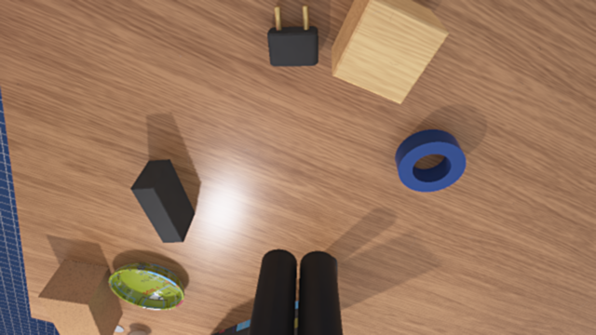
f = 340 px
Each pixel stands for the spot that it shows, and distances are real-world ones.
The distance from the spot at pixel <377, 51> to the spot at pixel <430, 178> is 15.0 centimeters.
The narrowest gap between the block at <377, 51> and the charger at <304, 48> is 1.0 centimeters.
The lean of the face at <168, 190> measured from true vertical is 0 degrees.
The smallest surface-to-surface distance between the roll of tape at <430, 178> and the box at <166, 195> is 21.4 centimeters.
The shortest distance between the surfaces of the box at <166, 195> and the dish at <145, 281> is 10.3 centimeters.
